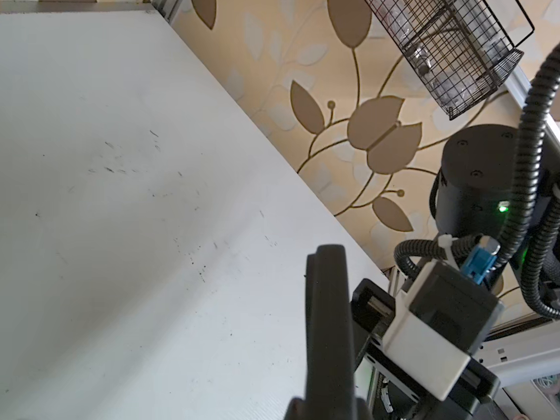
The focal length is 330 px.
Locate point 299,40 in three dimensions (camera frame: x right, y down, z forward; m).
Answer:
(0.044, -0.308, 0.668)

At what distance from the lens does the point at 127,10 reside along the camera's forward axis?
647 mm

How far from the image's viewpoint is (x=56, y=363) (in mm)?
317

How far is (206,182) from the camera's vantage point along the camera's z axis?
0.538 m

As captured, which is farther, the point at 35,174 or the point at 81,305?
the point at 35,174

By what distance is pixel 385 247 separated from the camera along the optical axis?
2.534ft

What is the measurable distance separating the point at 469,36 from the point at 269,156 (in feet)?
1.309

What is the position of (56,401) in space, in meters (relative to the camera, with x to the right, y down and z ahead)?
(-0.185, 0.152, 0.303)

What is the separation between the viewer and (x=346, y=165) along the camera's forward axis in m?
0.730

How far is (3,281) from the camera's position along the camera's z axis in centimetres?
32.9

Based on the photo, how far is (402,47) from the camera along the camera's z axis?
1.572 feet

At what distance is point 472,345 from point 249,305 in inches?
14.75

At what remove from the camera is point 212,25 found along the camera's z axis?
0.729m

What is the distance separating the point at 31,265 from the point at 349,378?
1.224 ft

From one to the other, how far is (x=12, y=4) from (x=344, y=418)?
64.5 cm

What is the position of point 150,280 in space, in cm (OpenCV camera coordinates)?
(-14.5, 7.7, 40.5)

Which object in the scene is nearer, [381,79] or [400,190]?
[381,79]

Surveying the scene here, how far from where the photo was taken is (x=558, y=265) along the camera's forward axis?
7.79 inches

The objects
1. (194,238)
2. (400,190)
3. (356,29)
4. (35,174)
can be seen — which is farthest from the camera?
(400,190)

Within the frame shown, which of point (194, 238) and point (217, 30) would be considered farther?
point (217, 30)

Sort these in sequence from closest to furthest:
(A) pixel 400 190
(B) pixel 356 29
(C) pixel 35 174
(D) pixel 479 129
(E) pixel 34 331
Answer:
(D) pixel 479 129 → (E) pixel 34 331 → (C) pixel 35 174 → (B) pixel 356 29 → (A) pixel 400 190

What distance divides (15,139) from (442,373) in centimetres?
46.0

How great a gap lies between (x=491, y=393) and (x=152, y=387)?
0.312 metres
